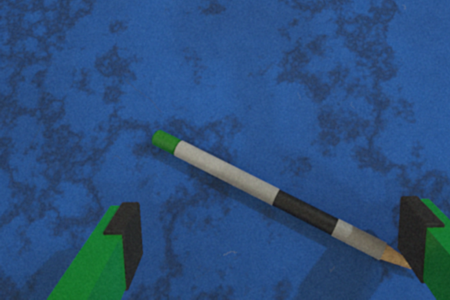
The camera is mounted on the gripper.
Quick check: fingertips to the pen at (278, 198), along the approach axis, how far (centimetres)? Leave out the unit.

1.5

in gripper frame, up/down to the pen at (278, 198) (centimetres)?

up: 0.4

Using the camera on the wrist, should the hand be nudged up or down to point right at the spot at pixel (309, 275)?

down

